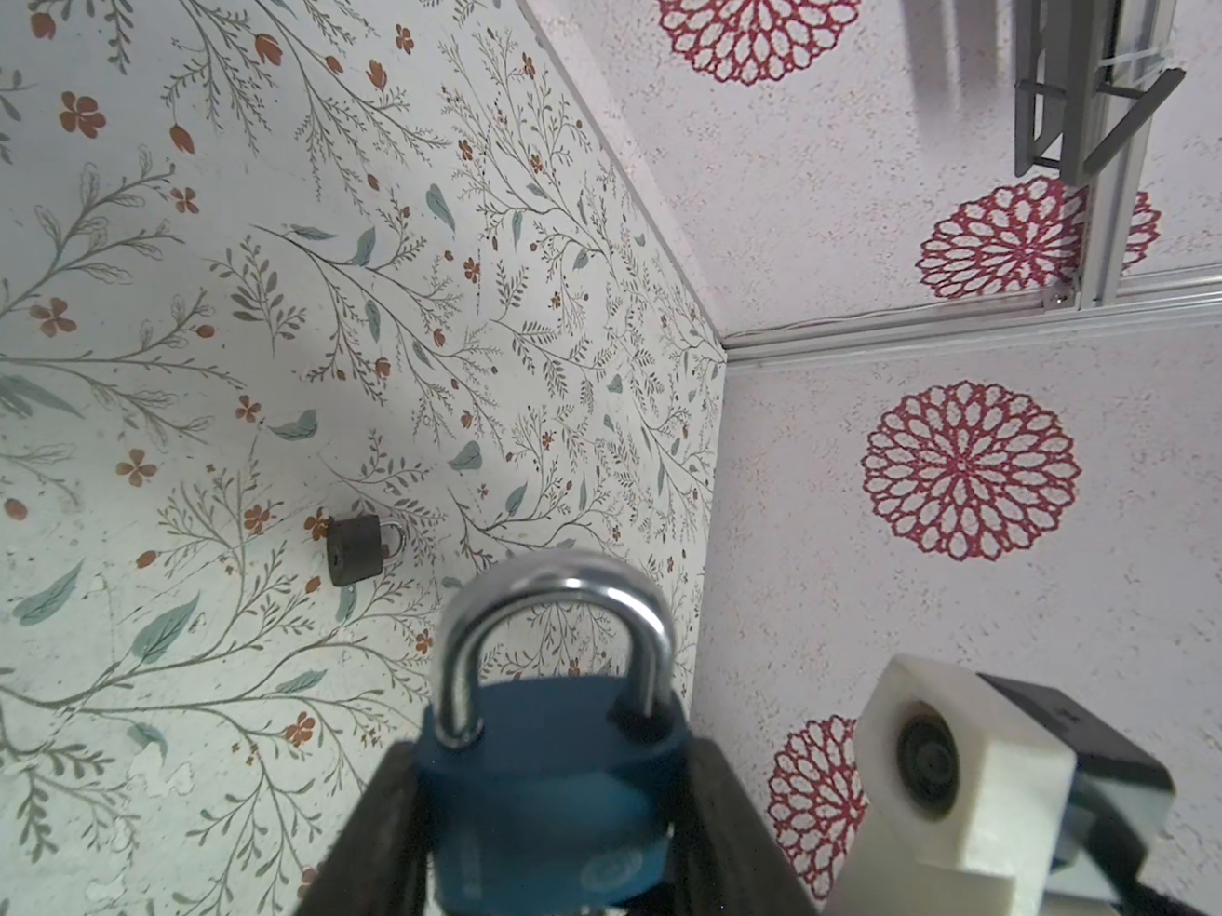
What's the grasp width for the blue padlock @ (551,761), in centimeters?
My estimate is 3.7 centimeters.
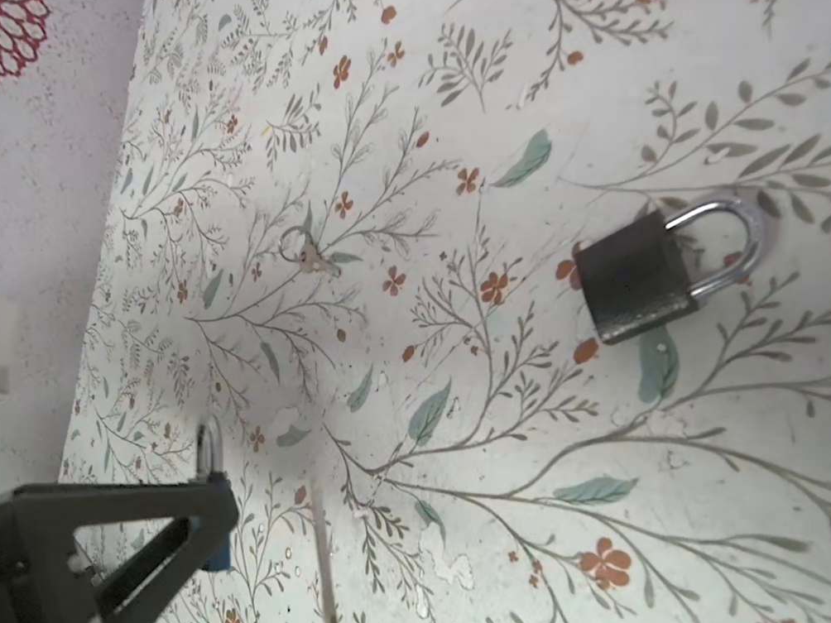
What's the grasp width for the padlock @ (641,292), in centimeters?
My estimate is 3.1 centimeters.
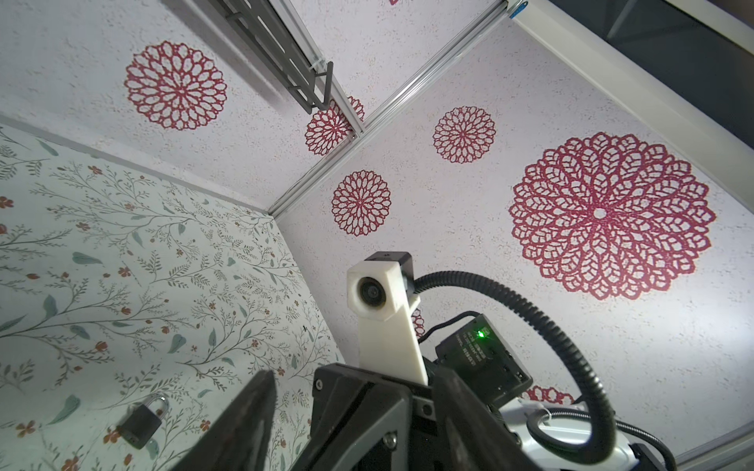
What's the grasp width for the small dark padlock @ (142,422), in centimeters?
My estimate is 3.3 centimeters.
